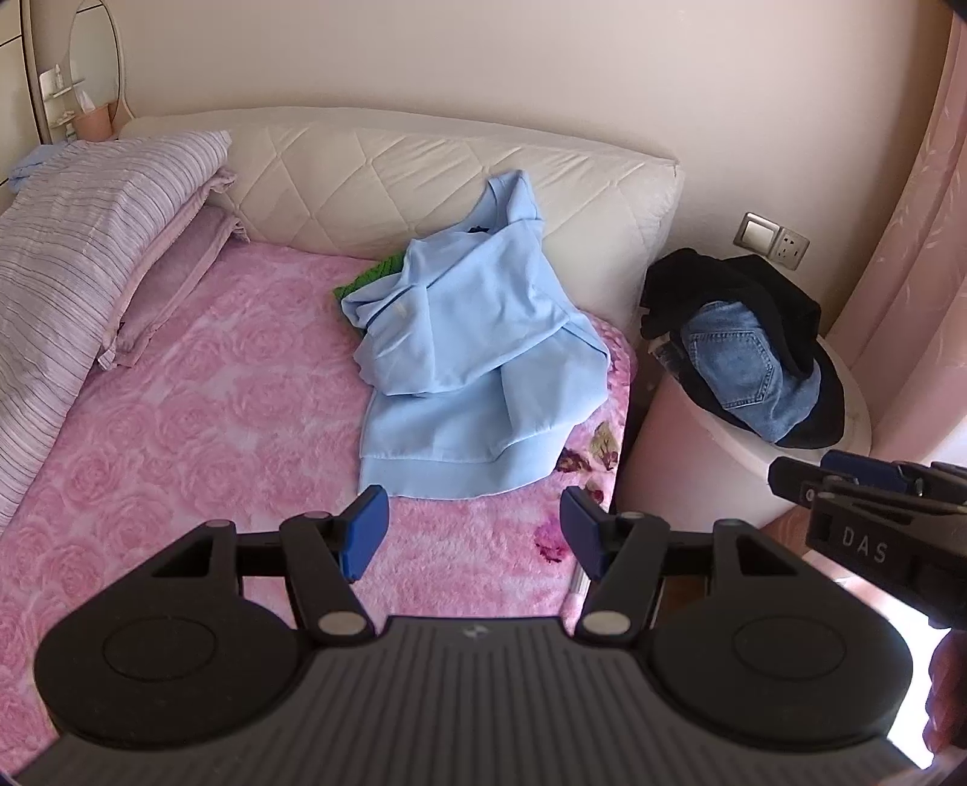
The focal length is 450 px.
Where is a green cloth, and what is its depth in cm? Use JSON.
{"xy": [391, 266], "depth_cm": 74.7}
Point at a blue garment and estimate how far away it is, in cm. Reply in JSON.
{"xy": [481, 364], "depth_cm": 64.6}
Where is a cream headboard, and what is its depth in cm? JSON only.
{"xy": [327, 181], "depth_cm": 78.7}
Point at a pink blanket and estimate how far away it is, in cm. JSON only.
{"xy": [240, 410], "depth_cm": 64.2}
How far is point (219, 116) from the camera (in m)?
0.835
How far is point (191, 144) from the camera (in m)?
0.651
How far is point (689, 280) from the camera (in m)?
0.698
